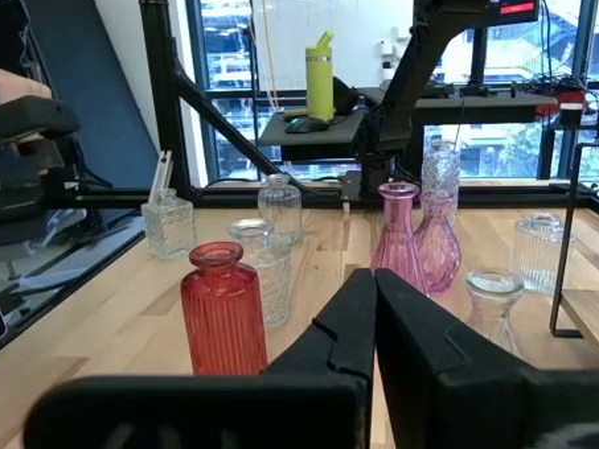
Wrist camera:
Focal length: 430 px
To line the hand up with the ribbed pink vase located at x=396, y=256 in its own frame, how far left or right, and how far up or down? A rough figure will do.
Move the gripper 4 centimeters to the right and 12 centimeters down.
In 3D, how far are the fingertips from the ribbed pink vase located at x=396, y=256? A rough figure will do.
Around 28 centimeters, I'd say.
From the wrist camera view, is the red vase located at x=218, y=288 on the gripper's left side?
yes
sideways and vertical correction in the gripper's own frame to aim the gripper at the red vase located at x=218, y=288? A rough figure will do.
Aligning the claw with the red vase located at x=218, y=288 in the end effector's frame takes 9 centimeters to the left and 9 centimeters down.
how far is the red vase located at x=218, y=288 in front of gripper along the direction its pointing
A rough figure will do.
That'd be 14 centimeters.
